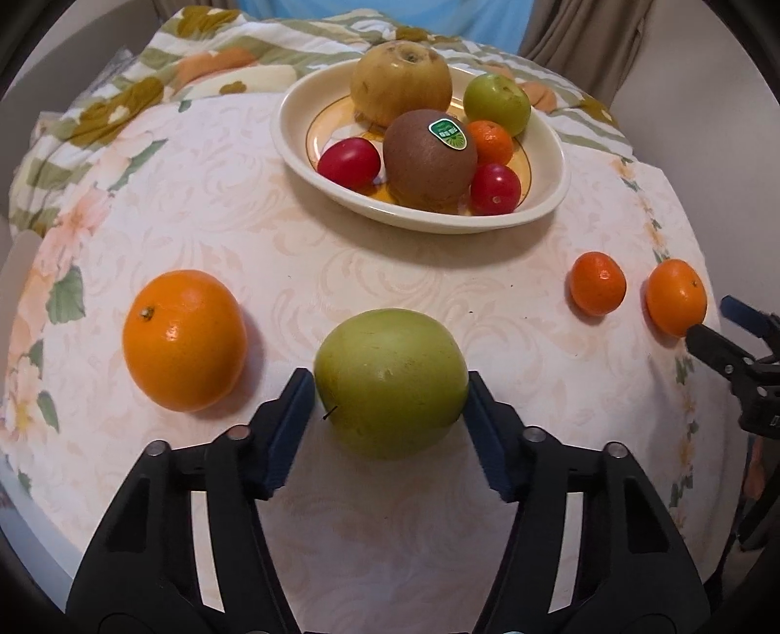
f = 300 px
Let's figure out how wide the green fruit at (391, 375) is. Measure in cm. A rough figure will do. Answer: 5 cm
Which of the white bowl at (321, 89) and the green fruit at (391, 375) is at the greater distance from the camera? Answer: the white bowl
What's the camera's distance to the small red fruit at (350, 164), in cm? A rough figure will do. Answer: 15 cm
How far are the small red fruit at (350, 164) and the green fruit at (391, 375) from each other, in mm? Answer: 112 mm
